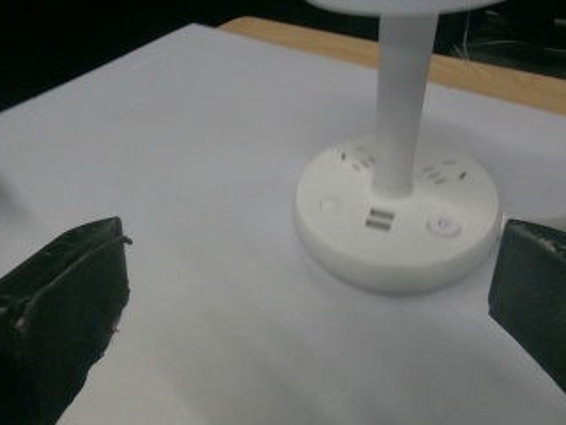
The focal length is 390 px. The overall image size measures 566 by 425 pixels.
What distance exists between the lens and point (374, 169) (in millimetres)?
243

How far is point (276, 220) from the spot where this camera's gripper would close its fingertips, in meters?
0.152

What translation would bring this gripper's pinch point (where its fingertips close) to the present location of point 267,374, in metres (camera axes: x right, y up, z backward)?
(-0.012, -0.074, -0.078)

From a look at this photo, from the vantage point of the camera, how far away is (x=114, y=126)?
0.382 meters

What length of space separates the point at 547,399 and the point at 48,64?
703mm

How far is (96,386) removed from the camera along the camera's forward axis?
19.5cm

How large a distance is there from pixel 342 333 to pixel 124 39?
66.5 centimetres

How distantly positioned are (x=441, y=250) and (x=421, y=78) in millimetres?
84

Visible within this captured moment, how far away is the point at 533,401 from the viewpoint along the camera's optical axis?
0.170 metres

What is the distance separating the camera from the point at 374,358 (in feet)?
0.624

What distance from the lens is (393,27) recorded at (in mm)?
162

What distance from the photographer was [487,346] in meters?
0.188

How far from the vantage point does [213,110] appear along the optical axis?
1.252 ft

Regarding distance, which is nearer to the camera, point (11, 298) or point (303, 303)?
point (11, 298)

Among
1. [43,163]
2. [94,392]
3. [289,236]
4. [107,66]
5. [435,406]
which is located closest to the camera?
[435,406]

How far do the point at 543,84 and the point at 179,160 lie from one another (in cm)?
35.5

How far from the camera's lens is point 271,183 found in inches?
11.53

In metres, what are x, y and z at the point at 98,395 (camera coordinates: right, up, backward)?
(-0.094, -0.093, -0.191)

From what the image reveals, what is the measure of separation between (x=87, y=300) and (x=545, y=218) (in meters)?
0.260

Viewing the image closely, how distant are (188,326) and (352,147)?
155 millimetres

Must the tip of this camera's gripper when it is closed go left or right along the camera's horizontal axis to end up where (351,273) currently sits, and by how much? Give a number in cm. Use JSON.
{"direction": "right", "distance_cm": 3.2}

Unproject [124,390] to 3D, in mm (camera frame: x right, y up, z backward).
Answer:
(-81, -91, -192)

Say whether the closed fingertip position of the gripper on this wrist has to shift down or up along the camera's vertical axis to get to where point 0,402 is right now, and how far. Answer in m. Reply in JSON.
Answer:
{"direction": "down", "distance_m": 0.023}

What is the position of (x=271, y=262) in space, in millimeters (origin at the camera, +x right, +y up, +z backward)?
(-7, -31, -239)

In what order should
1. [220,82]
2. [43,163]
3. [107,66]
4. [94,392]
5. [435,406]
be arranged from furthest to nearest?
[107,66]
[220,82]
[43,163]
[94,392]
[435,406]

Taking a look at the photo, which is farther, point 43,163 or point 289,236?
point 43,163
